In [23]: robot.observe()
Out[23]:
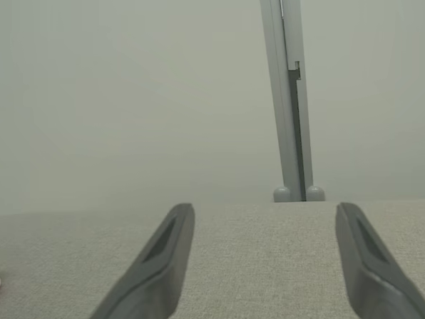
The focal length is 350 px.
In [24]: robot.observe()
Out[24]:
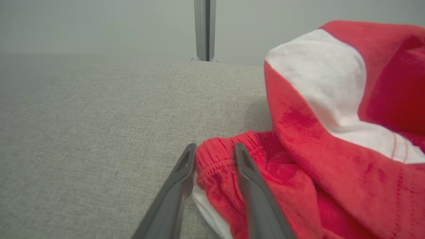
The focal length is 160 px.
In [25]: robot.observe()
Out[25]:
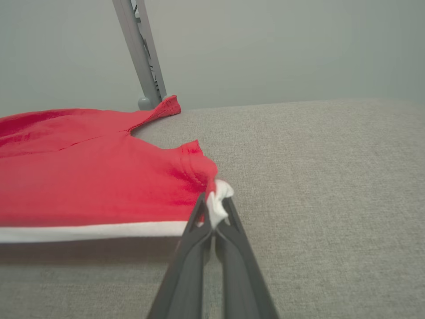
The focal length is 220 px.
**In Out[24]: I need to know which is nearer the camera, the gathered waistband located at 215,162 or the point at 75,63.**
The gathered waistband located at 215,162.

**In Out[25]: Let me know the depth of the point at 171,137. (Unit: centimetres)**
26.9 centimeters.

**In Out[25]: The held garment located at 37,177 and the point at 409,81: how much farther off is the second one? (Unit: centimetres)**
38.9 centimeters.

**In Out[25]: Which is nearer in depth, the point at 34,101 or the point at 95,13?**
The point at 95,13.

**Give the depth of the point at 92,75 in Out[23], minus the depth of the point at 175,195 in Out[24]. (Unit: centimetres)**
74.9 centimeters.

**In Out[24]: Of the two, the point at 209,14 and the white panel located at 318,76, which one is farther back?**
The point at 209,14.

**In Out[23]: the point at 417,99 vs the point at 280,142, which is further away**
The point at 280,142.

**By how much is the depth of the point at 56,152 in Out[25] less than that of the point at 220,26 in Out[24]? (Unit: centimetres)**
30.7 centimeters.

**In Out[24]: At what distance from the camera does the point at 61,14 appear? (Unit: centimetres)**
56.3 centimeters.

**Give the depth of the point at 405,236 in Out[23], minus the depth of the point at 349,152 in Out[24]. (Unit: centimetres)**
22.3 centimeters.

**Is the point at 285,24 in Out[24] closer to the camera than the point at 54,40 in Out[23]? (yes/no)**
Yes.

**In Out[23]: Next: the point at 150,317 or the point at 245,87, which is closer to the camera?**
The point at 150,317.

